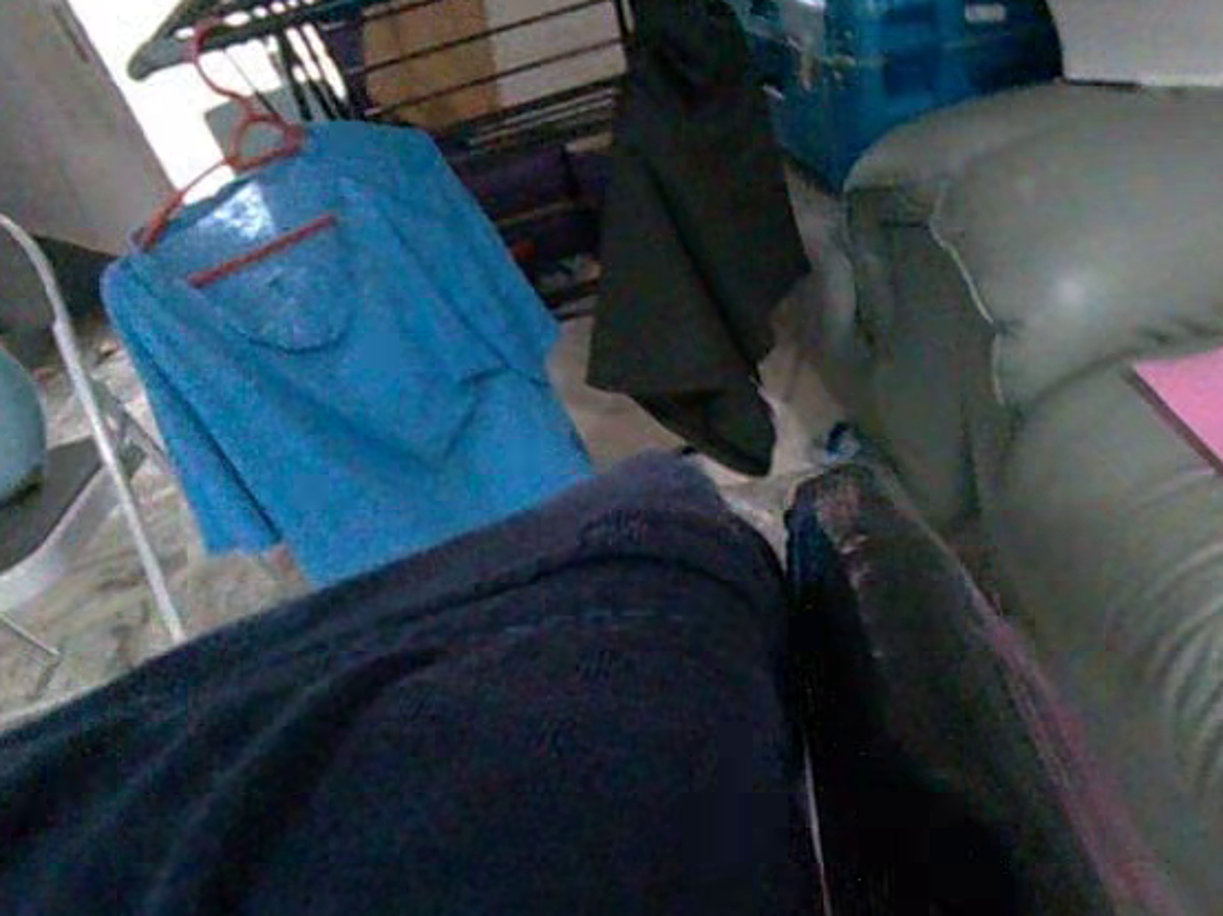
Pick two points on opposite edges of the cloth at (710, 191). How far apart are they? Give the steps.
Actual span ≈ 42.1 cm
Edges: (679, 432), (734, 19)
Span in pixels = √((734 − 679)² + (432 − 19)²) = 417 px
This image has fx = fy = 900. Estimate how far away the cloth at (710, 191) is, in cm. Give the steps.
Depth = focal length × actual span / span in pixels = 900 × 42.1 / 417 = 90.9 cm
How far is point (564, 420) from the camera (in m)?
1.12
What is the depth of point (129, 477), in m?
1.12
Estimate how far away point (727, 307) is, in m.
0.88
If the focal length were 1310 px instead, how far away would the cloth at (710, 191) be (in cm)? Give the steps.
Depth = focal length × actual span / span in pixels = 1310 × 42.1 / 417 = 132.3 cm
